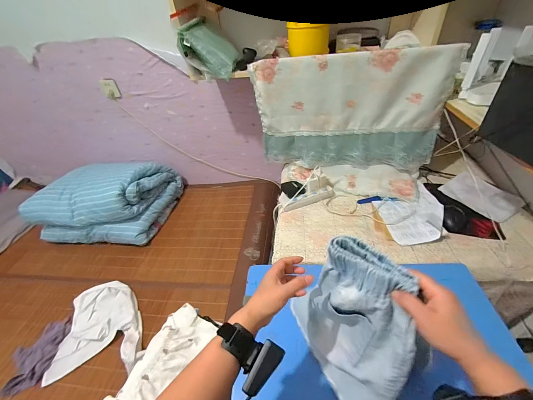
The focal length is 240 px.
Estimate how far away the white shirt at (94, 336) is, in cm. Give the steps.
Edges: (127, 285), (41, 386)
Actual size ≈ 53.1 cm
Size in the image = sqrt((127 - 41)^2 + (386 - 285)^2) = 133 px
Depth = focal length * actual size / size in the image = 240 * 53.1 / 133 = 95.8 cm
